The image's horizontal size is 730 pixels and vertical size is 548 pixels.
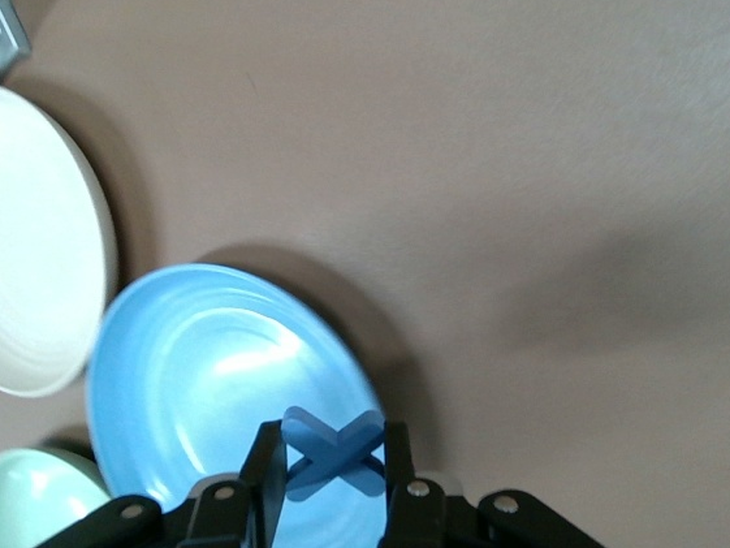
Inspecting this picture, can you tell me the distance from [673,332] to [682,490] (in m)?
0.067

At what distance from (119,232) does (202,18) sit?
0.133 metres

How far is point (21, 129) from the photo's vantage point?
31.3cm

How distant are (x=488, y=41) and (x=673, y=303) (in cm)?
12.7

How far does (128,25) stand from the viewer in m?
0.271

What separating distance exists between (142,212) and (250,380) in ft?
0.382

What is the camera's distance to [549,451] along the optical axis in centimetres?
22.3

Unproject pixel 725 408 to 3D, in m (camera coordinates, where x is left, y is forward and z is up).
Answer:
(-0.139, 0.193, -0.052)

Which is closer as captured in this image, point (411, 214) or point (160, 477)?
point (411, 214)

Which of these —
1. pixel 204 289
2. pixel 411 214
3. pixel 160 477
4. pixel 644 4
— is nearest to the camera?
pixel 644 4

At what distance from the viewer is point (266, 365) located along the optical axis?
267 millimetres

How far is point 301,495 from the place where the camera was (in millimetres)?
156

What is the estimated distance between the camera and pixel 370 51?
221mm

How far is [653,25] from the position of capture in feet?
0.585

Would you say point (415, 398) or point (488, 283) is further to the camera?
point (415, 398)

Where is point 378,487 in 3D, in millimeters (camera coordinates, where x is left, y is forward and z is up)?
(-4, 155, -65)

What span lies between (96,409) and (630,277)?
0.294 metres

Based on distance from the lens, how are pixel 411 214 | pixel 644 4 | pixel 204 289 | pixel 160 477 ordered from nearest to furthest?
pixel 644 4
pixel 411 214
pixel 204 289
pixel 160 477

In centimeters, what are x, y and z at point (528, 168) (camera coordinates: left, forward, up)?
(-6.7, 20.4, 4.3)

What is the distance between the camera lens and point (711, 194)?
181 millimetres

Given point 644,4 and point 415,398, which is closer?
point 644,4

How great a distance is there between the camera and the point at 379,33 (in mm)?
218

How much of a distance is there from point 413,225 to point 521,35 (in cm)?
8.9
